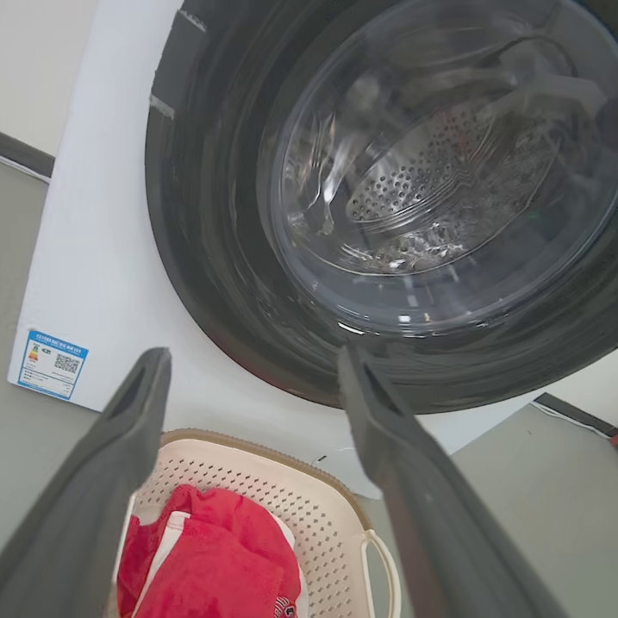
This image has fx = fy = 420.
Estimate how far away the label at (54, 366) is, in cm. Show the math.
Real span: about 6.7 cm
Edges: (23, 356), (79, 374)
Span in pixels = sqrt((79 - 23)^2 + (374 - 356)^2) = 59 px
Depth = focal length * real span / span in pixels = 420 * 6.7 / 59 = 47.7 cm
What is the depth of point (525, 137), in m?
0.34
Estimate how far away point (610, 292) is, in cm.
37.0
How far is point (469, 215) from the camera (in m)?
0.40
